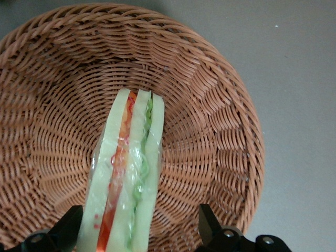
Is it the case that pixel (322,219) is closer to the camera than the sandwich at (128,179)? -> no
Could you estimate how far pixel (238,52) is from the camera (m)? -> 0.220 m
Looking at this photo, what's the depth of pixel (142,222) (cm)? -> 13.6 cm
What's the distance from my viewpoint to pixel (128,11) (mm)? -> 168 mm
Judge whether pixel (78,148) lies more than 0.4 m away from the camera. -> no
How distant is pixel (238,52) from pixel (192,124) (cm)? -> 9.3 cm
